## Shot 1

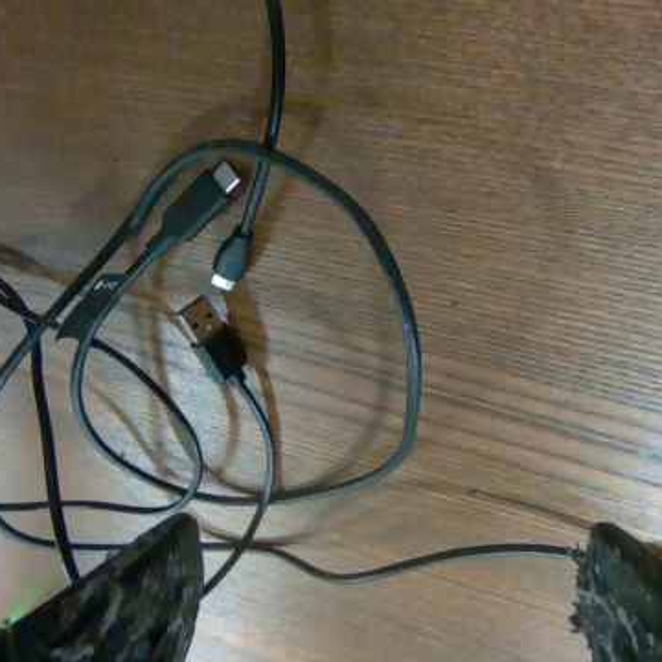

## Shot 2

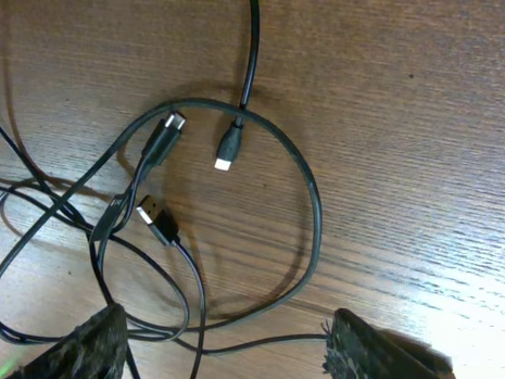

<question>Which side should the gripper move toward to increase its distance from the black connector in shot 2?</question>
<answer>Right</answer>
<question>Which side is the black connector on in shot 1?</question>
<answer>Left</answer>
